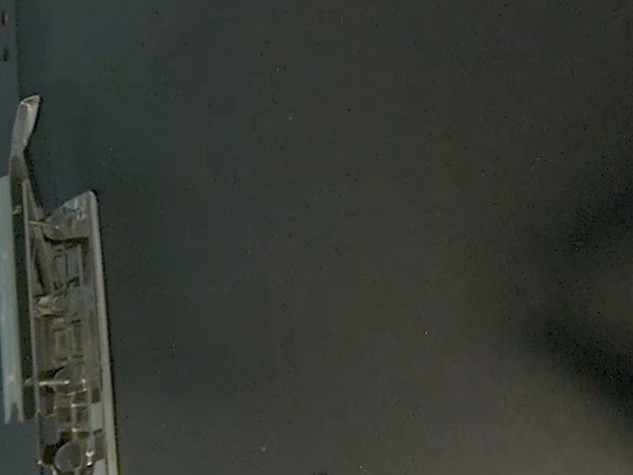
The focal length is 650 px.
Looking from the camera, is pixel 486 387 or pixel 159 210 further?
pixel 159 210

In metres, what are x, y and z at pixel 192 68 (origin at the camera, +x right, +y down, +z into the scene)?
(-0.033, -0.045, 0.201)

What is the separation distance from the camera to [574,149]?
0.340 feet

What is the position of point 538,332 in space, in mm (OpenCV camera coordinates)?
(39, 16, 112)

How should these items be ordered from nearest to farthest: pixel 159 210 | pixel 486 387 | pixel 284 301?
pixel 486 387 < pixel 284 301 < pixel 159 210

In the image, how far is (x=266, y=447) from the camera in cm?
17.9

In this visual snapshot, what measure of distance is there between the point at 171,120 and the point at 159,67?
0.017 meters

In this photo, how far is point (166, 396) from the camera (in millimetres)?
217

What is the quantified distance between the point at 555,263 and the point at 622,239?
14 millimetres

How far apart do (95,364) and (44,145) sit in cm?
8.2

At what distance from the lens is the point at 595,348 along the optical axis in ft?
0.338

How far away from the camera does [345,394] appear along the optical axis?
0.154 m

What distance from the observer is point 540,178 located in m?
0.109

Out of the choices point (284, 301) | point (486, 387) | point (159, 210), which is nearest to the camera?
point (486, 387)

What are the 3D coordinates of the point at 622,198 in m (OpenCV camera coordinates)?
(0.049, -0.005, 0.097)

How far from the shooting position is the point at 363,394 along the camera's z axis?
0.490 feet

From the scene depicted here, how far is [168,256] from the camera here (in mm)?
214

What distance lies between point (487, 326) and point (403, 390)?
0.027 meters

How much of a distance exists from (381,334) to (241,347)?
5.2 centimetres

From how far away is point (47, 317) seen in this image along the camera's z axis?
263mm

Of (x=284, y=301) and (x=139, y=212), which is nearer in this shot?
(x=284, y=301)

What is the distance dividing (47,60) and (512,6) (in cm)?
21.0
